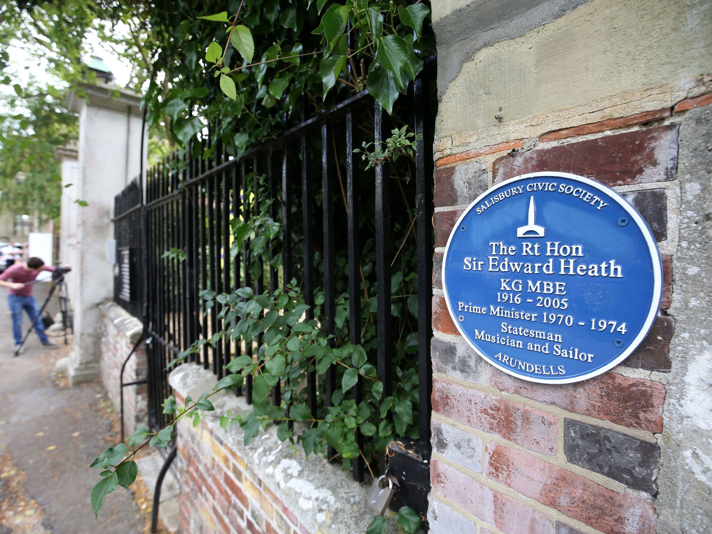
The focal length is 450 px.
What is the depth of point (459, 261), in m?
1.152
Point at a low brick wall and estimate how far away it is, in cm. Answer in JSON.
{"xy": [116, 356], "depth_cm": 405.5}
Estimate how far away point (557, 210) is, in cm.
102.1
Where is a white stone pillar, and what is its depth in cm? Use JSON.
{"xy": [93, 220], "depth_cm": 473.6}
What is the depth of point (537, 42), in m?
1.051
